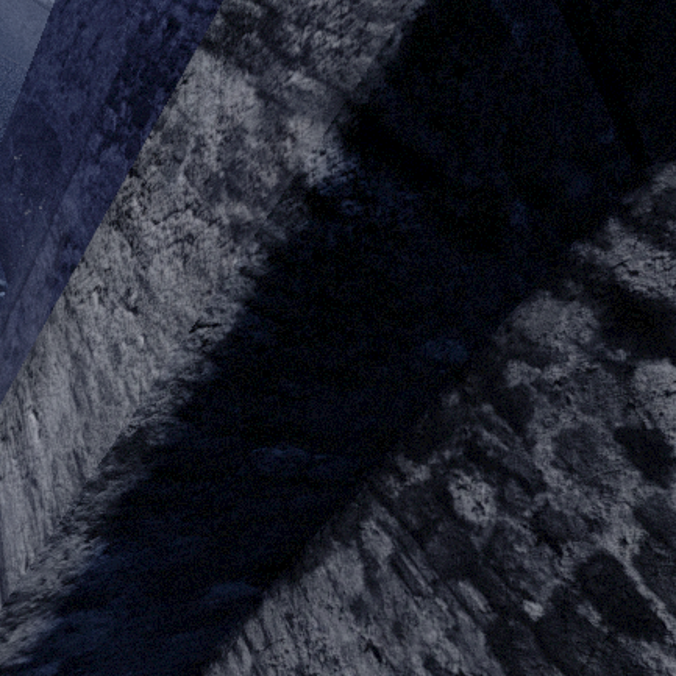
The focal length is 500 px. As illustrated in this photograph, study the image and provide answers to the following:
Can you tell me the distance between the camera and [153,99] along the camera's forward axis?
12.5 feet

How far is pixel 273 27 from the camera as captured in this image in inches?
42.8

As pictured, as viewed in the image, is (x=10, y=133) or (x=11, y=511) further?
(x=10, y=133)

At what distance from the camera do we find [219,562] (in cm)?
165

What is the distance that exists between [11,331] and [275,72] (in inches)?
197

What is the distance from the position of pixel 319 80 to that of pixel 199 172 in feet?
1.13

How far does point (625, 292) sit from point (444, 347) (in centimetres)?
51

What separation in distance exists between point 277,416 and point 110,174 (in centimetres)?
355

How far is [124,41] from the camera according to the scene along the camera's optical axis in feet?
14.6

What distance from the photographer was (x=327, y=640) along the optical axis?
1764 mm

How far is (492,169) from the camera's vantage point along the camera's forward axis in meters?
1.18

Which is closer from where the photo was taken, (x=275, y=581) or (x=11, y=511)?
(x=11, y=511)

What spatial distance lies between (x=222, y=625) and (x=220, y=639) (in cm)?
15

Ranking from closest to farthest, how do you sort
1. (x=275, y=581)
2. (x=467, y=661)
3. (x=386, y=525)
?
(x=467, y=661)
(x=386, y=525)
(x=275, y=581)

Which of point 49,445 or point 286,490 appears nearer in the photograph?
point 49,445

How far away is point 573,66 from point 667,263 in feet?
1.97

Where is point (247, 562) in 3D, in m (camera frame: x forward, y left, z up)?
(1.76, 0.34, -0.83)

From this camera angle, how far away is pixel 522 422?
153cm

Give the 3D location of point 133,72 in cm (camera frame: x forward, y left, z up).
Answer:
(417, 168, 214)

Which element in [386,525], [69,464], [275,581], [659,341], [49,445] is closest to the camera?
[69,464]

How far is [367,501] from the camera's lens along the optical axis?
180 centimetres

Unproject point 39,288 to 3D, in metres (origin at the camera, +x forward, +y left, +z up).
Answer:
(4.60, 2.81, 0.45)

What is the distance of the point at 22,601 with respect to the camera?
122cm
